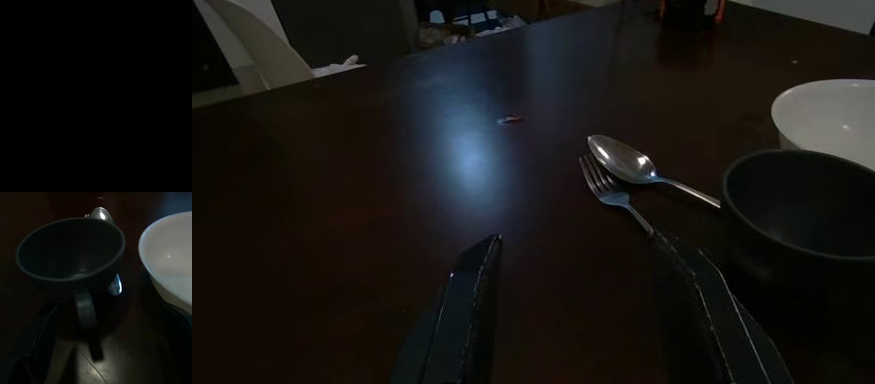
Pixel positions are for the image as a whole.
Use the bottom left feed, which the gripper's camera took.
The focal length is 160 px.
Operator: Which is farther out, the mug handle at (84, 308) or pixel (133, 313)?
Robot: pixel (133, 313)
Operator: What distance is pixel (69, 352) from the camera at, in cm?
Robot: approximately 13.5 cm
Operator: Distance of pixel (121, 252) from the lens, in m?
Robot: approximately 0.126 m
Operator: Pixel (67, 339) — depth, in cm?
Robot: approximately 14.2 cm
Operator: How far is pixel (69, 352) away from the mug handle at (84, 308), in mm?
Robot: approximately 56 mm
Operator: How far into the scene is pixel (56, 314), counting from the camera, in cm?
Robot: approximately 9.8 cm
